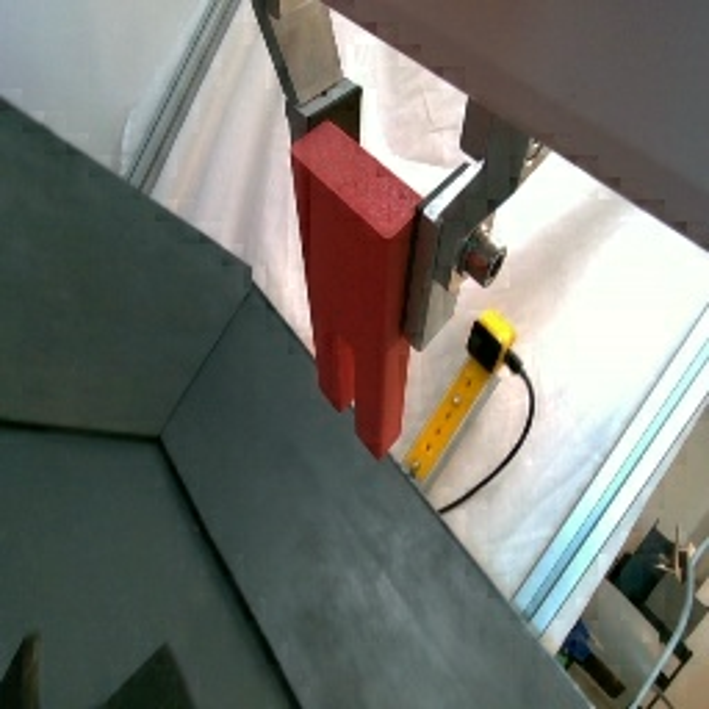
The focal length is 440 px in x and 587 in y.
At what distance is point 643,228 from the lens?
541mm

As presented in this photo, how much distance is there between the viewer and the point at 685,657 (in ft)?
7.498

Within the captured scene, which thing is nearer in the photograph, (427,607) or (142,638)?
(142,638)

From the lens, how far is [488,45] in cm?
7.1

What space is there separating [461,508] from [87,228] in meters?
0.486

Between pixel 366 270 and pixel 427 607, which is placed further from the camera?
pixel 427 607

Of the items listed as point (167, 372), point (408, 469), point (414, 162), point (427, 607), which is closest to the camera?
point (427, 607)

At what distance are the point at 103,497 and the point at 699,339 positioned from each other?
2.085ft

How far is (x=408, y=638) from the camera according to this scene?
1.326ft

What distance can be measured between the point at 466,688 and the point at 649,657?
2040mm

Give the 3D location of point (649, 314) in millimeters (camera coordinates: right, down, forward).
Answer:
(363, -39, 514)

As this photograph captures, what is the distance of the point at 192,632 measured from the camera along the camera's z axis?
355 mm

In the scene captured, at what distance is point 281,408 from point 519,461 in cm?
29.6

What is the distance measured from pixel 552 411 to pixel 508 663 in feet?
0.758

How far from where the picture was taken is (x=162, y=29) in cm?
93.8

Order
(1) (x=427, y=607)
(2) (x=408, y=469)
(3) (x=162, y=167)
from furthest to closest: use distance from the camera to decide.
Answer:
(3) (x=162, y=167), (2) (x=408, y=469), (1) (x=427, y=607)

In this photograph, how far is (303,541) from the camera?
1.450 ft

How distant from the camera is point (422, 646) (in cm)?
40.1

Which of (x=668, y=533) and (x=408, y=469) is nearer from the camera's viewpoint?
(x=408, y=469)

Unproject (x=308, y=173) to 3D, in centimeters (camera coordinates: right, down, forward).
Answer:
(-1.0, -3.8, 12.0)

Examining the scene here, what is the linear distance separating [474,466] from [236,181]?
580 mm

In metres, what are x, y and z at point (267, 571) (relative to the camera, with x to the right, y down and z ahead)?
(-0.077, 0.157, 0.422)

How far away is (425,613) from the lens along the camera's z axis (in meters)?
0.417
